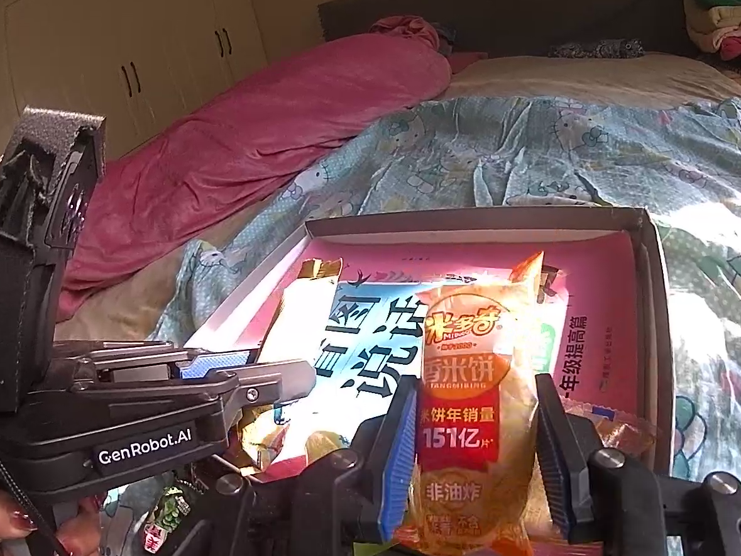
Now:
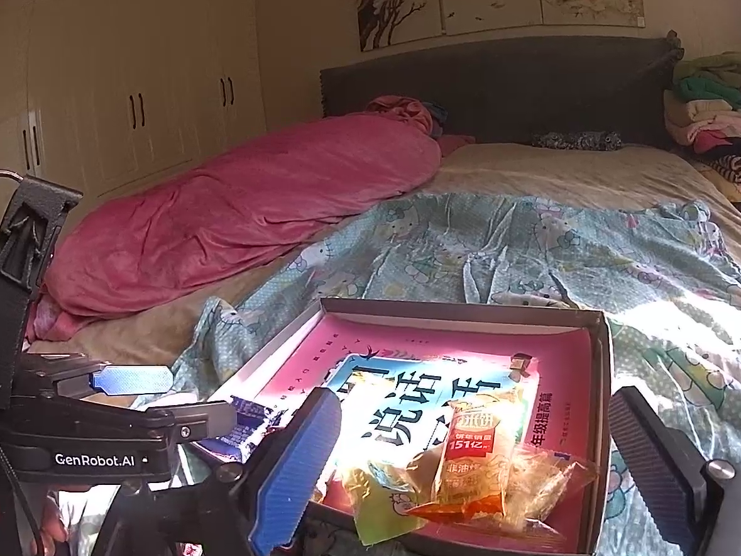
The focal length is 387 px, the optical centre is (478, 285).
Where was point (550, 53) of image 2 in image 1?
out of view
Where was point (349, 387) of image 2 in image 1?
[332, 323]
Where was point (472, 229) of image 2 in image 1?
[485, 133]
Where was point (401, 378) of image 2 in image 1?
[394, 307]
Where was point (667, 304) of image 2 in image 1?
[717, 206]
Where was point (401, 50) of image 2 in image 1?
out of view
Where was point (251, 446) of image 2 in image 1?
hidden
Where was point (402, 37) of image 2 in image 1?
out of view
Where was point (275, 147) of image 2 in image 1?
[266, 78]
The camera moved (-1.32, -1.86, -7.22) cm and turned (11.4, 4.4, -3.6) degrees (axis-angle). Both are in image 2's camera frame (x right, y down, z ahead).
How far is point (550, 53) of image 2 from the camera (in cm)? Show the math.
Match in image 1: out of view, so can't triangulate
Depth ≈ 174.7 cm
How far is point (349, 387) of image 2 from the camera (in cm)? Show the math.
Match in image 1: (332, 323)
Lens distortion: too large to triangulate
Depth ≈ 31.2 cm
